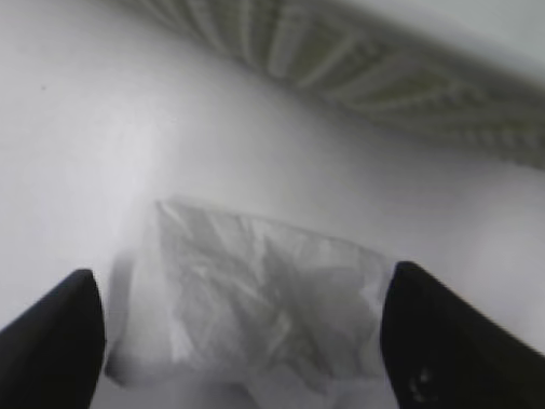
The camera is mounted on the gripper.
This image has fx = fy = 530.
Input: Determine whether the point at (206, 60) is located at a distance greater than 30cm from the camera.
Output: No
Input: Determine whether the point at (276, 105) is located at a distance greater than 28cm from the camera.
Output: No
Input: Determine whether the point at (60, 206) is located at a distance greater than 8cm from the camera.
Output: Yes
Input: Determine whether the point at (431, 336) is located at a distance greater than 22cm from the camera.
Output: No
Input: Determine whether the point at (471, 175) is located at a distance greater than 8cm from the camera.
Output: Yes
